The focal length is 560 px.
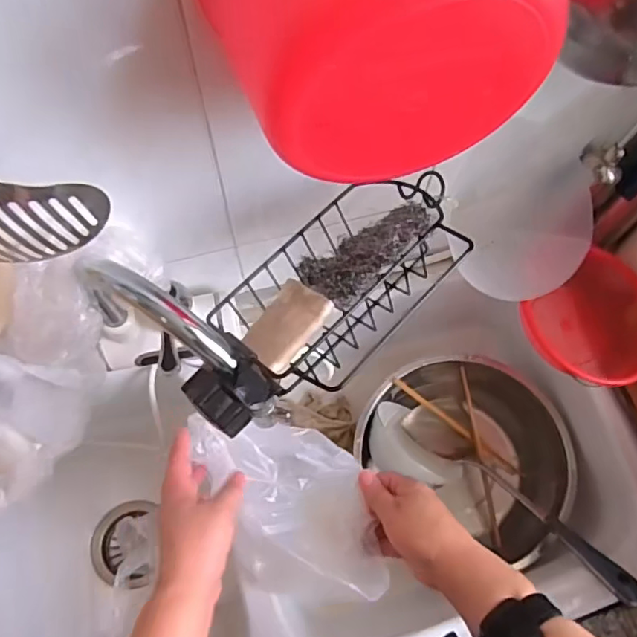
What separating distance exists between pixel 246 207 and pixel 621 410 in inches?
18.80

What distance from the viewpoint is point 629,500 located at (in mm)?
617

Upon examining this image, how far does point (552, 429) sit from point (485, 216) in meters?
0.310

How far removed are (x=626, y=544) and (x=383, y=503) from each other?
1.019 ft

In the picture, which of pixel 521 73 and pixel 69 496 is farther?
pixel 69 496

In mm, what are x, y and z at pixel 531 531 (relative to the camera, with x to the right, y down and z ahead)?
(268, 268, 694)

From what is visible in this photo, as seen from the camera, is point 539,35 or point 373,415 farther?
point 373,415

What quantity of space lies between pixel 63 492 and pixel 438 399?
50.6 cm

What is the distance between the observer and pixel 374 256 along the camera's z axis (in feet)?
1.376

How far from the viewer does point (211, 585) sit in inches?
16.65

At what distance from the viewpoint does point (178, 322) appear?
15.68 inches

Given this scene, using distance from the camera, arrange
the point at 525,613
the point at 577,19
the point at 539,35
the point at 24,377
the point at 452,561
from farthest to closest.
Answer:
the point at 24,377 → the point at 452,561 → the point at 525,613 → the point at 577,19 → the point at 539,35

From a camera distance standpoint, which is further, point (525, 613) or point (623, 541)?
point (623, 541)

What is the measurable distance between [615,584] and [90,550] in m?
0.614

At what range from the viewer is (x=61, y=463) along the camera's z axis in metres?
0.713

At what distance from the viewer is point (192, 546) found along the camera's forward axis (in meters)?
0.424

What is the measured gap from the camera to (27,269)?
432 millimetres

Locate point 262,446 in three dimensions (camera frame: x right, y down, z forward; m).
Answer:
(-0.055, 0.125, 0.547)

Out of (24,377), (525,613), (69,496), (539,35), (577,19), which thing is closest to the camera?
(539,35)

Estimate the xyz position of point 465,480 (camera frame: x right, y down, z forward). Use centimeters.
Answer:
(21.5, 23.6, 80.8)

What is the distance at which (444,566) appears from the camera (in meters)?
0.459

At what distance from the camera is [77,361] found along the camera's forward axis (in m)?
0.542

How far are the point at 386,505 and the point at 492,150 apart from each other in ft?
1.161
